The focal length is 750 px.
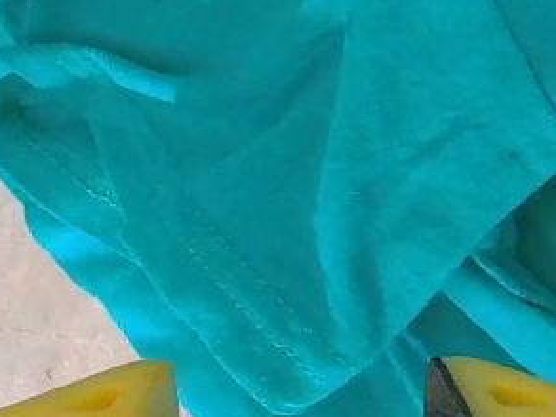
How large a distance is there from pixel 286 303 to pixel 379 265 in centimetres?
2.4

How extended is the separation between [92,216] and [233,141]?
1.83 inches

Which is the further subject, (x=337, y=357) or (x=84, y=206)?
(x=84, y=206)

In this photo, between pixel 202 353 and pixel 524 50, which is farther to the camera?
pixel 202 353

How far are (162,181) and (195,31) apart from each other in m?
0.038

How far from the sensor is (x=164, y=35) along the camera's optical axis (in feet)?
0.621

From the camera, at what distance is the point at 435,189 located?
15.3 cm

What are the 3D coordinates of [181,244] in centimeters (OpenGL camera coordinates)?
(-2.3, -0.8, -18.2)

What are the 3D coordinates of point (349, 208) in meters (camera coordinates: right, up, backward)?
(0.015, 0.000, -0.162)

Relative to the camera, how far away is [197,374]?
0.631ft

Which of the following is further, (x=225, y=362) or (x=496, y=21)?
(x=225, y=362)

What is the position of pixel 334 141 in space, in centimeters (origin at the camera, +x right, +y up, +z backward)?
(1.2, 1.5, -16.3)

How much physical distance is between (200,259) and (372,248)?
4.3cm

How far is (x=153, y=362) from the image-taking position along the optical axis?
92 mm

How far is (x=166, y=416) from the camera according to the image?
91 millimetres

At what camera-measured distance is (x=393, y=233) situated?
0.157 m

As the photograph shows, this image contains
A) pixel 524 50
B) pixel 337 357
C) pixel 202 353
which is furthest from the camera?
pixel 202 353

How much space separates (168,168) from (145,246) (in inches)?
0.78

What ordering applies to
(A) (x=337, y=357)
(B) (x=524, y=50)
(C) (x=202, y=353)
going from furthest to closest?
(C) (x=202, y=353)
(A) (x=337, y=357)
(B) (x=524, y=50)

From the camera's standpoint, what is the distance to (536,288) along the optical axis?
14.5 centimetres

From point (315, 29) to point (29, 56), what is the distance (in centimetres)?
8.8

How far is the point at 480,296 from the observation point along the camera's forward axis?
15.0 cm

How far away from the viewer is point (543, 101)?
140mm
